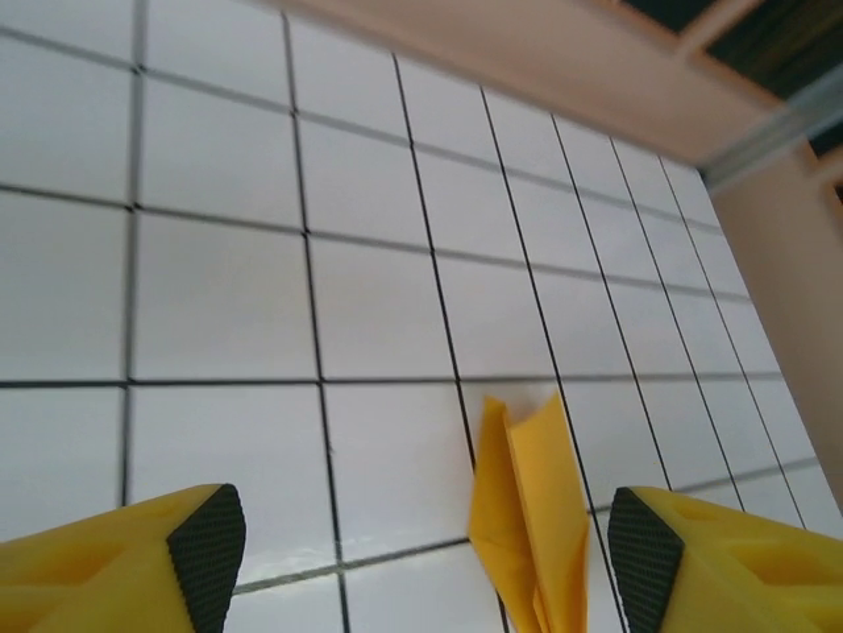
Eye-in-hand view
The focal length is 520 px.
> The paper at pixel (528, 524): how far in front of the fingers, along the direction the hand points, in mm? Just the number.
146
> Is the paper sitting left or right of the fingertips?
right
